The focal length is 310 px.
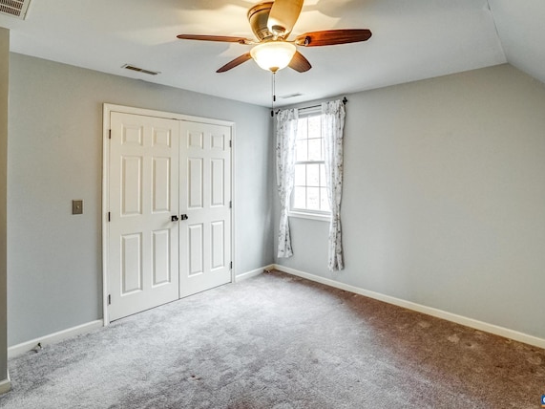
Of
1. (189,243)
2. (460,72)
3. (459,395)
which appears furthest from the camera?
(189,243)

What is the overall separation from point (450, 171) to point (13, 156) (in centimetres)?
394

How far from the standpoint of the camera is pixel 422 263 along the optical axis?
3.39 metres

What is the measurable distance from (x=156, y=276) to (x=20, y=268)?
1239 millimetres

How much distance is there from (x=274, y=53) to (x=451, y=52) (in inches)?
66.8

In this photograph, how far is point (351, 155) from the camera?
3.89 m

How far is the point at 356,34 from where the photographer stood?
1.65m

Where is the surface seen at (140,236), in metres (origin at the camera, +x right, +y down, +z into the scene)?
(-1.41, 0.34, 3.30)

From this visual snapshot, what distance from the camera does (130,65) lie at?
280cm

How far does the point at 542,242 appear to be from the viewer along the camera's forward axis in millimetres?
2709

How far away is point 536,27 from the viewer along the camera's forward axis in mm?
1811

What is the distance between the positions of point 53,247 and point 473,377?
11.6ft

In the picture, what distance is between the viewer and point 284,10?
1506 millimetres

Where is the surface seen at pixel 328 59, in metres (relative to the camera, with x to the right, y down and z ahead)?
(0.49, -1.26, 2.71)

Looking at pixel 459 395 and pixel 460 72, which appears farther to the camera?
pixel 460 72

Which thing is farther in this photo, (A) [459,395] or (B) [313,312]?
(B) [313,312]

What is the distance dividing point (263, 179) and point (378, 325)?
8.26 feet

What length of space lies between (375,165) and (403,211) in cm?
62

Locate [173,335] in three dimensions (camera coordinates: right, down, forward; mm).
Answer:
(-914, 1207, 2840)

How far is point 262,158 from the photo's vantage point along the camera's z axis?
15.1 ft

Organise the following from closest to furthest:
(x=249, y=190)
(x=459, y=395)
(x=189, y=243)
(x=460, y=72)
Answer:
(x=459, y=395)
(x=460, y=72)
(x=189, y=243)
(x=249, y=190)

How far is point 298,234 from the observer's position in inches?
178

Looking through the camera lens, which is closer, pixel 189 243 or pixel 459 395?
pixel 459 395
